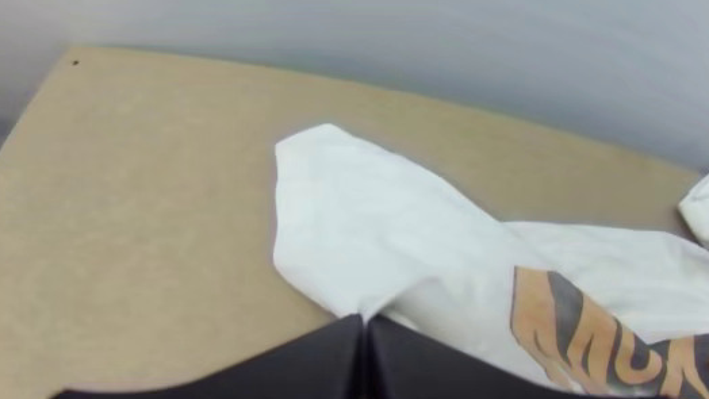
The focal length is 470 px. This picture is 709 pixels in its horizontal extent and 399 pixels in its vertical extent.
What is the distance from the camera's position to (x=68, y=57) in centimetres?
41.1

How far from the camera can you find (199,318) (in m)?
0.290

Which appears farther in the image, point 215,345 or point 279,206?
point 279,206

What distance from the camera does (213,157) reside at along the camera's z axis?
0.358 meters

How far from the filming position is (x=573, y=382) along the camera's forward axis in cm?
26.8

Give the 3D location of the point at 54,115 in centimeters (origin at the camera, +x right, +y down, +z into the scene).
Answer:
(-28.1, -7.9, 36.8)

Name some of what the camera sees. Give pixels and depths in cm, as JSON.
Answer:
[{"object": "t-shirt", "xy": [355, 225], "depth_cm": 31.0}]

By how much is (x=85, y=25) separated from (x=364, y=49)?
0.961 ft

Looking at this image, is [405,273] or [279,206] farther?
[279,206]

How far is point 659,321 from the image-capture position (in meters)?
0.307

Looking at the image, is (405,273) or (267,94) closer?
(405,273)

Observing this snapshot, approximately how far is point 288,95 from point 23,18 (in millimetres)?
334

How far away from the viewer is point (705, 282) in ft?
1.073

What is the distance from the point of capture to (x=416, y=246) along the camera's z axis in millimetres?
299

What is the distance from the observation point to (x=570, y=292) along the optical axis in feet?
0.927

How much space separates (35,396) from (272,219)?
0.218 metres

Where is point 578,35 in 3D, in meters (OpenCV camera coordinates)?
(0.198, -0.146, 0.363)

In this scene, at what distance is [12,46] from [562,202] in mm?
621
